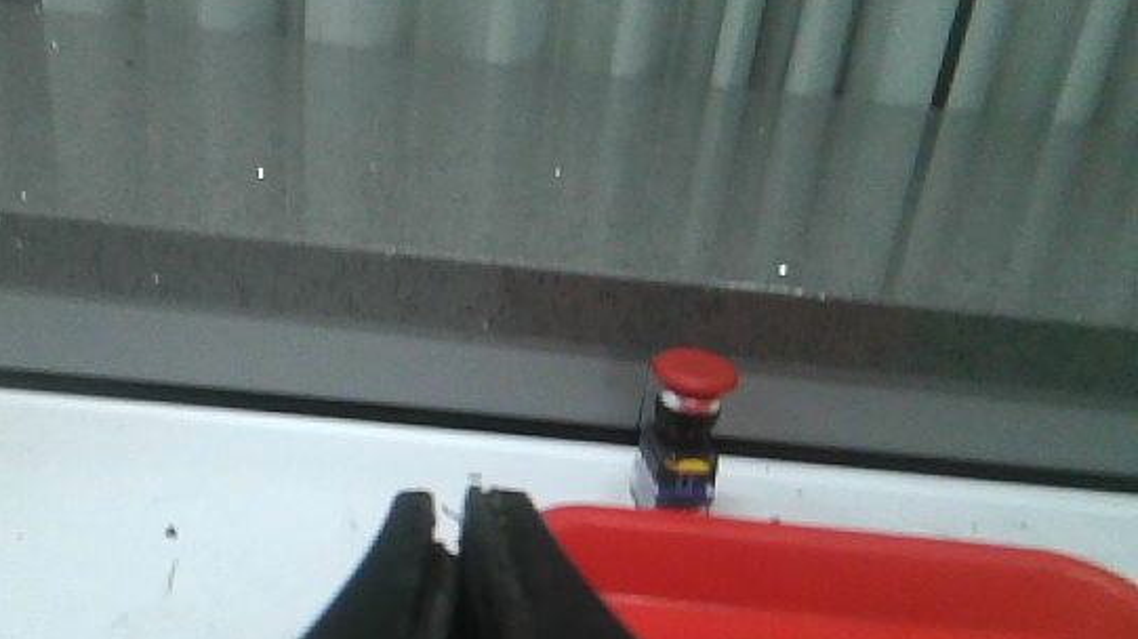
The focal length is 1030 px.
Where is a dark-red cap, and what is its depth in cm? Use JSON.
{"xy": [701, 375], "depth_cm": 46.6}
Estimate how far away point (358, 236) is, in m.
0.54
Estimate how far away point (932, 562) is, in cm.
42.8
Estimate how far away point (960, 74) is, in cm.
113.3
